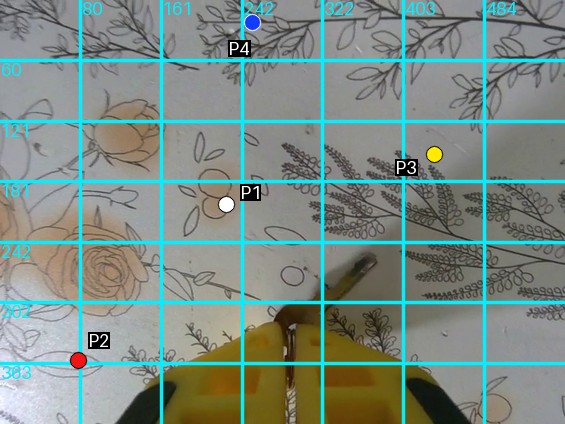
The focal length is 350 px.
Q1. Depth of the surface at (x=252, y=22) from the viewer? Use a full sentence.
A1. From where the picture was taken, the surface at (x=252, y=22) is about 8.5 cm away.

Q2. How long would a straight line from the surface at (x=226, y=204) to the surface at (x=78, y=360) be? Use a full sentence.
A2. As the crow flies, the surface at (x=226, y=204) to the surface at (x=78, y=360) is 6.4 cm.

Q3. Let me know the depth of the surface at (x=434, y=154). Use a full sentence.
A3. From the lens, the surface at (x=434, y=154) is about 8.8 cm away.

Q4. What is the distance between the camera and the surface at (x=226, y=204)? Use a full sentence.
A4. Relative to the camera, the surface at (x=226, y=204) sits at a depth of 9.2 cm.

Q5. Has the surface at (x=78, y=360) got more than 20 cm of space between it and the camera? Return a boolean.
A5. false

